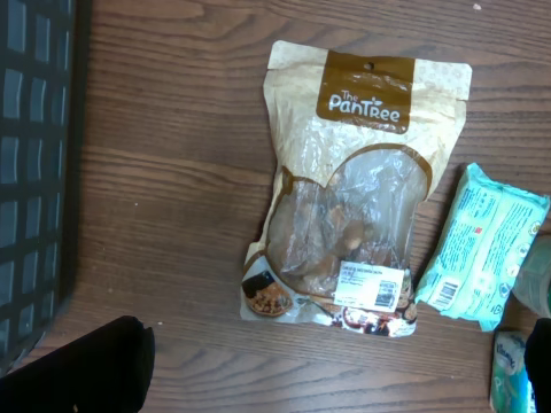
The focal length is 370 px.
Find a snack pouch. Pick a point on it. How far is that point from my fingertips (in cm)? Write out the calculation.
Where the fingertips would meet: at (324, 339), depth ~ 9.5 cm
Snack pouch: at (367, 113), depth ~ 27.8 cm
Forward = object depth - fingertip depth = 27.8 - 9.5 = 18.3 cm
Right of the fingertips ~ 3.1 cm
Down from the fingertips ~ -10.4 cm
Distance = sqrt(forward**2 + right**2 + down**2) = sqrt(18.3**2 + 3.1**2 + (-10.4)**2) = 21.3 cm
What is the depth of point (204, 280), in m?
0.318
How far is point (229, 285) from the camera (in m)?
0.320
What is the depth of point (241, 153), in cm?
30.7
